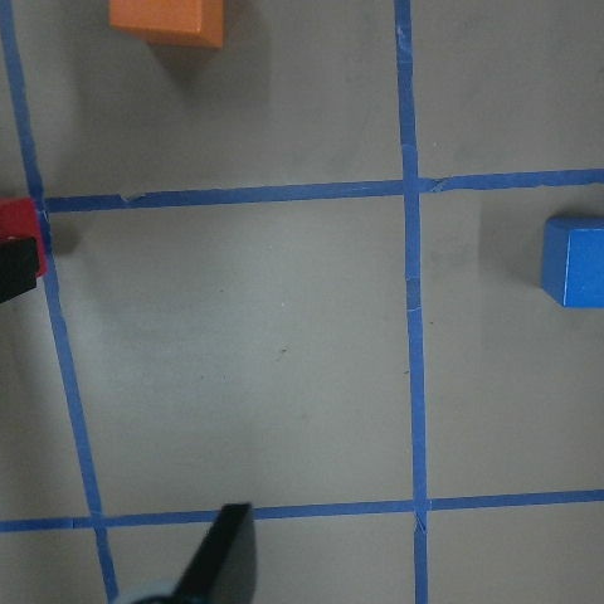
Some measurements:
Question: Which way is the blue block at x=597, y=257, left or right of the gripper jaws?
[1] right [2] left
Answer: [1]

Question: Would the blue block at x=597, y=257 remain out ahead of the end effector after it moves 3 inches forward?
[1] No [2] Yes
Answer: [2]

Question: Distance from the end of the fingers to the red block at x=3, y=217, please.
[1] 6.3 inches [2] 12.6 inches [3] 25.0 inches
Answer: [2]

